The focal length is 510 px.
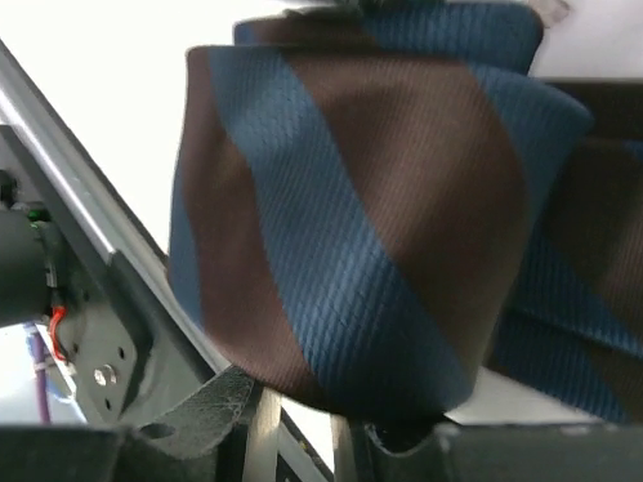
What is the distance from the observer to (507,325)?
0.111 m

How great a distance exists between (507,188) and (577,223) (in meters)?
0.031

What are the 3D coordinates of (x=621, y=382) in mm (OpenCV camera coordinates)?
(58, 27, 96)

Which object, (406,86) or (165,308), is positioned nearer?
(406,86)

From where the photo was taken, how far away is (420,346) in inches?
2.82

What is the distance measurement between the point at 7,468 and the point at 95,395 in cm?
25.9

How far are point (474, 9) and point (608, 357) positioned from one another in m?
0.069

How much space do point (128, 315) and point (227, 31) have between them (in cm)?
13.6

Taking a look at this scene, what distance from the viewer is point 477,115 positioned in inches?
2.70

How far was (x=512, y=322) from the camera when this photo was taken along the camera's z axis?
0.110 metres

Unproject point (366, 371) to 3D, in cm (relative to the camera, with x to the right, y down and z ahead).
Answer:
(0.6, 1.9, 7.1)

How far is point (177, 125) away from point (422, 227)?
0.151 m

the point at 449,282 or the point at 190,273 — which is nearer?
the point at 449,282

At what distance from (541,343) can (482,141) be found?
0.187 feet

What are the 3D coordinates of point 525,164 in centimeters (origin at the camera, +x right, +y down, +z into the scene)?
(2.9, -1.1, 7.2)

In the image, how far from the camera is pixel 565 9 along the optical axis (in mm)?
100

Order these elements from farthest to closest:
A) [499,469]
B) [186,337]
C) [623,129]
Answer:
[186,337]
[623,129]
[499,469]

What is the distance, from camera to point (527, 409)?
0.115 m

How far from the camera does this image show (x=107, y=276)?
0.806ft

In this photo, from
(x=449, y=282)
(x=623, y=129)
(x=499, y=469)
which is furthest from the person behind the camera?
(x=623, y=129)

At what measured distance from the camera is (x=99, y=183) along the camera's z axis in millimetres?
256

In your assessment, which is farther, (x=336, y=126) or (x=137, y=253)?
(x=137, y=253)

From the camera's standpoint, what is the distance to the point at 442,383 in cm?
7.6
